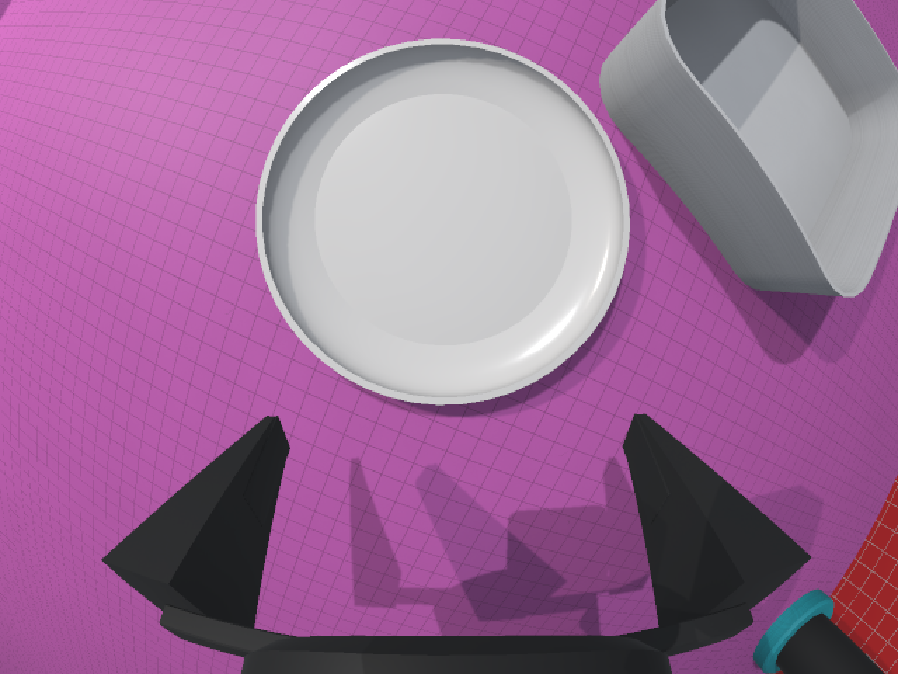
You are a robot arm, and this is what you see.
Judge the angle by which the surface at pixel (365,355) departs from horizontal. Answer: ~26 deg
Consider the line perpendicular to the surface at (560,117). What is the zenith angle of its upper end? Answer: ~27 deg
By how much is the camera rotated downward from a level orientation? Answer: ~82 deg
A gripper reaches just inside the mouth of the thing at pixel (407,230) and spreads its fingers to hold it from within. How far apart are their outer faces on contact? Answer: ~14.1 cm
